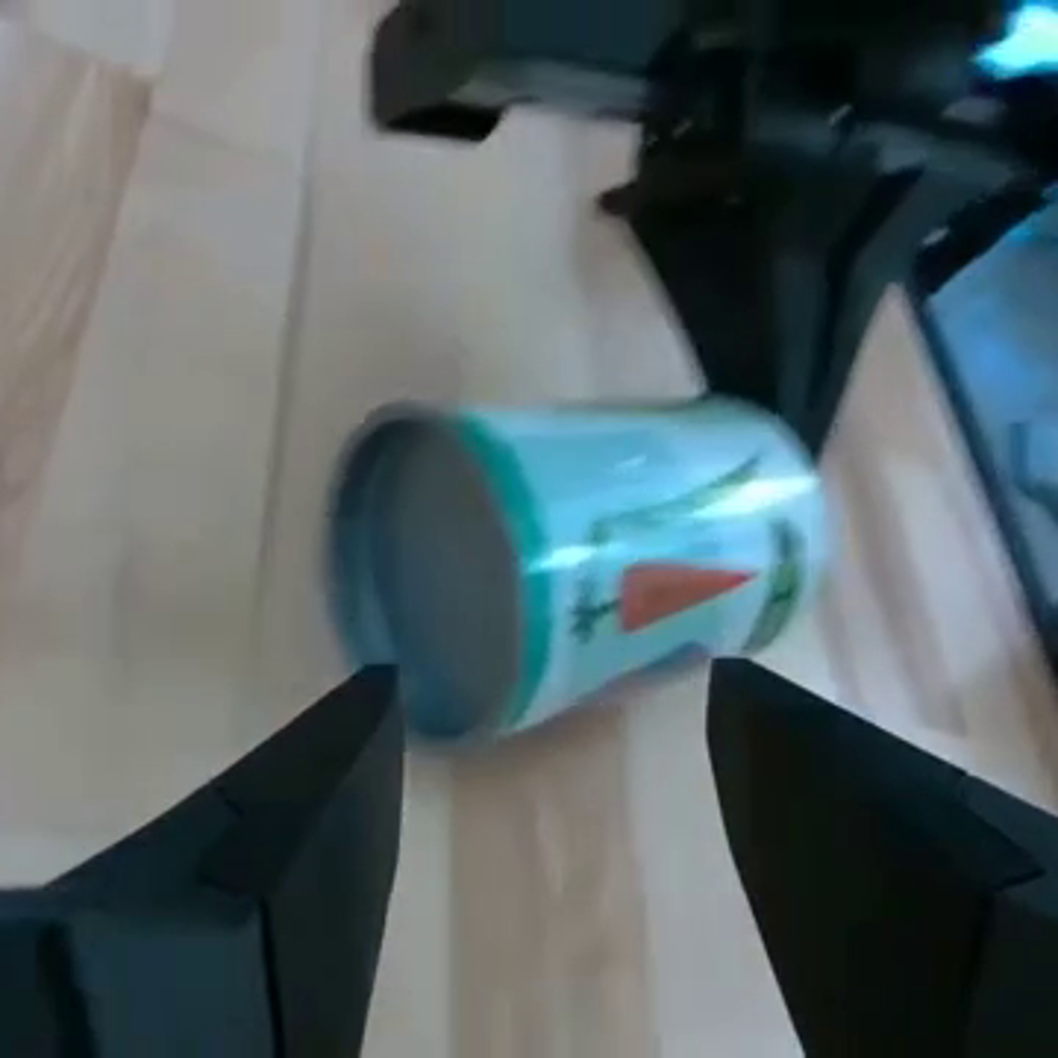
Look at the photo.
- I need the width of the teal-labelled can at [580, 548].
- Roughly 5.3 cm.
- how long is the teal-labelled can at [580, 548] actually, not in the image
- Roughly 10.2 cm.
